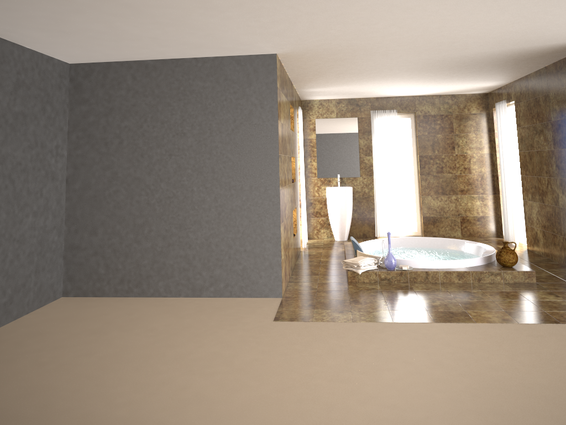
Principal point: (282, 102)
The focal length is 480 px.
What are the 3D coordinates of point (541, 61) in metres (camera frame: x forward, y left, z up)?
(5.86, -3.17, 0.51)

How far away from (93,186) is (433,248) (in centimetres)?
471

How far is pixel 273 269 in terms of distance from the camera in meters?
4.83

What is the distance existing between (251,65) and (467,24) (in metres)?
2.19

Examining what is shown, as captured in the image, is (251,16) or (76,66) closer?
(251,16)

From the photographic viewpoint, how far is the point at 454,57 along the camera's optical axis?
5.54 metres

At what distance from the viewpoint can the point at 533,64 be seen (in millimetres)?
6049

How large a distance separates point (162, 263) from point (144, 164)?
1.04 m

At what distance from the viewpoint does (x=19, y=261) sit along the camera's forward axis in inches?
172

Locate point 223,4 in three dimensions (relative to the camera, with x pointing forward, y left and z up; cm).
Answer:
(351, 44, 72)

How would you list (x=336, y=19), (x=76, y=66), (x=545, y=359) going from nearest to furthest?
(x=545, y=359) → (x=336, y=19) → (x=76, y=66)

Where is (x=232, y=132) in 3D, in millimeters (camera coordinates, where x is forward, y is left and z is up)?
(5049, 529, -317)

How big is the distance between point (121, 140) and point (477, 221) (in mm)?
6209

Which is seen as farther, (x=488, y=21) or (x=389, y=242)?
(x=389, y=242)

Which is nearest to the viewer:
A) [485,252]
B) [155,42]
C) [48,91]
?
[155,42]

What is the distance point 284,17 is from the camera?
3.88 m

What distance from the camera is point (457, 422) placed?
243cm

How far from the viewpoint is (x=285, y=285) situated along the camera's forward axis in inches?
201

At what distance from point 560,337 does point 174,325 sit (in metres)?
3.02

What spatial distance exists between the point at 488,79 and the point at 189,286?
5086mm

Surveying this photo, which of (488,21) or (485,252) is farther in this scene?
(485,252)

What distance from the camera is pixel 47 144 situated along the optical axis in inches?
192

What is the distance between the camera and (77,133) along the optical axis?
17.2 feet
